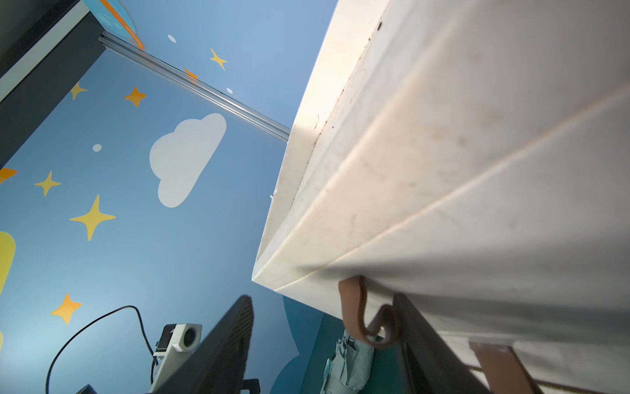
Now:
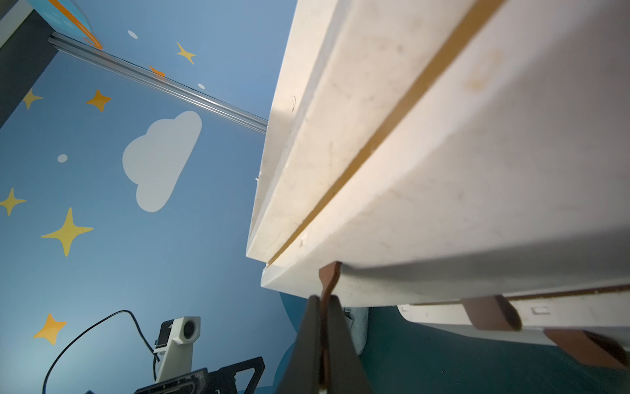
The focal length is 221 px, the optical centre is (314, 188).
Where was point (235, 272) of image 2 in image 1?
[242, 277]
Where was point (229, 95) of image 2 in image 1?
[255, 101]
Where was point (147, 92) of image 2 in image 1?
[179, 92]
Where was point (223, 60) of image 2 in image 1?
[252, 68]
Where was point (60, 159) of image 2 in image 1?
[95, 148]
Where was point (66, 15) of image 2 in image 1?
[115, 17]
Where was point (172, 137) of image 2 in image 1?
[197, 137]
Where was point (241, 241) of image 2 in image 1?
[251, 246]
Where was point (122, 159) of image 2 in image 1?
[150, 154]
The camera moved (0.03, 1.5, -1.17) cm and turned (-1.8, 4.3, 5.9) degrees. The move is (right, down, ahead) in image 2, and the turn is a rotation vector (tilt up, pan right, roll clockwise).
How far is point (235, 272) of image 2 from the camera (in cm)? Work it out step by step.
In image 1: (242, 277)
Lens distortion: small
With the camera's turn undone = (242, 277) rotated by (1.8, -4.3, -5.9) degrees = (234, 279)
Disparity in y = 279 − 272 = 7 px, too small to triangulate
Depth by eye ≈ 66.3 cm
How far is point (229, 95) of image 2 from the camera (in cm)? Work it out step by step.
In image 1: (255, 101)
Lens distortion: small
With the camera's turn undone = (255, 101) rotated by (1.8, -4.3, -5.9) degrees = (227, 98)
Disparity in y = 98 − 95 = 3 px, too small to triangulate
Depth by eye ≈ 66.6 cm
